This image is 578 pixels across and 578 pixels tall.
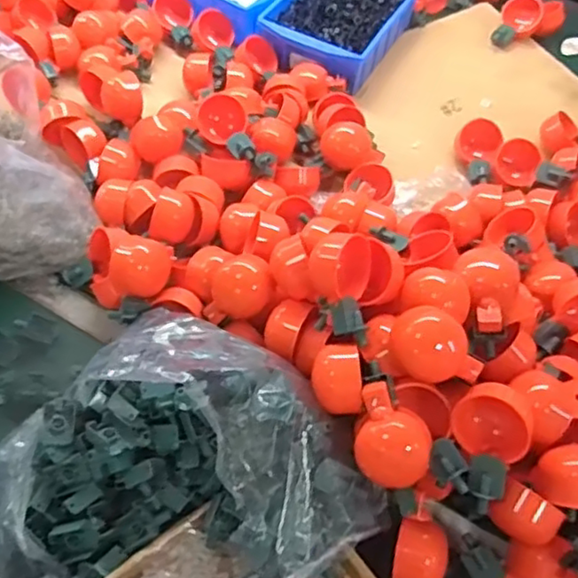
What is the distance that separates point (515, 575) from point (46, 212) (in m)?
0.597

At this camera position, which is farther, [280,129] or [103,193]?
[280,129]

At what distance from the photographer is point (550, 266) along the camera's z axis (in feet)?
2.347

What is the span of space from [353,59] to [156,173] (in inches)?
13.27

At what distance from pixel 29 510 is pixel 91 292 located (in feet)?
0.787

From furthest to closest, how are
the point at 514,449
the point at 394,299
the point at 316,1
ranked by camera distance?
the point at 316,1 → the point at 394,299 → the point at 514,449

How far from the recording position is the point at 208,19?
0.955m

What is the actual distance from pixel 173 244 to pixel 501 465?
0.409m

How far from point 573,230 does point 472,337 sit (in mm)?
329

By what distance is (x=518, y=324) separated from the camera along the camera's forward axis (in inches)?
23.41

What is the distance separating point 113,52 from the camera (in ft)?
3.011

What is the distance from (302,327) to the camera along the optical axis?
60.1cm

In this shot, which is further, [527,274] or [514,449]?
[527,274]

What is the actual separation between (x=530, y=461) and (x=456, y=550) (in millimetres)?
106

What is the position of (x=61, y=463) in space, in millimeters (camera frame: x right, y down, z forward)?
(-193, 147, 545)

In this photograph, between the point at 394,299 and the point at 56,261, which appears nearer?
the point at 394,299

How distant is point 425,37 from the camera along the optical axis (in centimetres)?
102.7

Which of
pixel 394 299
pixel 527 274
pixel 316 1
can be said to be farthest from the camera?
pixel 316 1

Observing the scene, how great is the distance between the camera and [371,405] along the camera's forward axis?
0.533 metres

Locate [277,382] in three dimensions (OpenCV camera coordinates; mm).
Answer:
(-10, 79, 545)

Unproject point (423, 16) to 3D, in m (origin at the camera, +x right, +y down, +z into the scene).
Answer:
(0.223, -0.453, 1.046)

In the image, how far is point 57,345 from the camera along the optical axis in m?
0.685

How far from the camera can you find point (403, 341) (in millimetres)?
544
